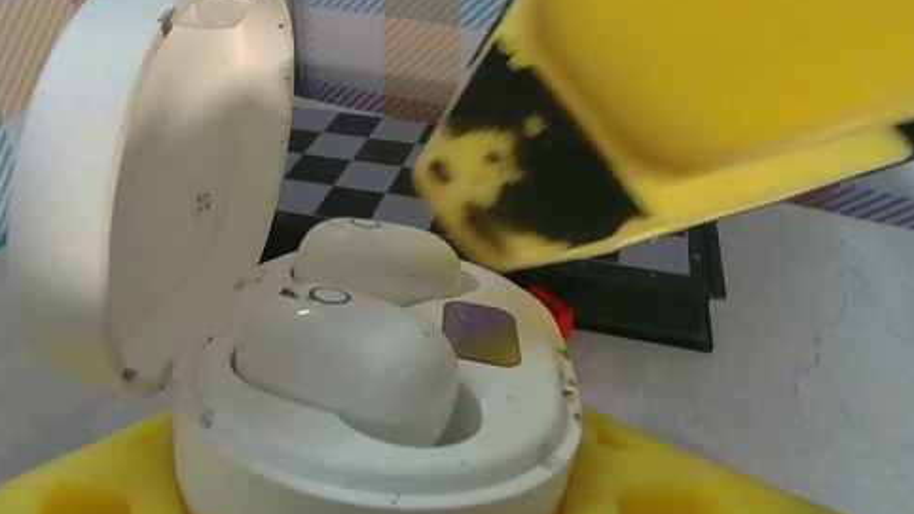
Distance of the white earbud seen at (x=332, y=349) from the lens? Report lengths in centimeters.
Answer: 6.4 cm
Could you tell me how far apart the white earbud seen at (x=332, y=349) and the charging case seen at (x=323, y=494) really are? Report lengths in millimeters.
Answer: 13 mm
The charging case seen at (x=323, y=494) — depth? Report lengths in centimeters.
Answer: 5.5 cm
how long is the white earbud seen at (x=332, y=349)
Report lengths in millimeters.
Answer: 21 mm
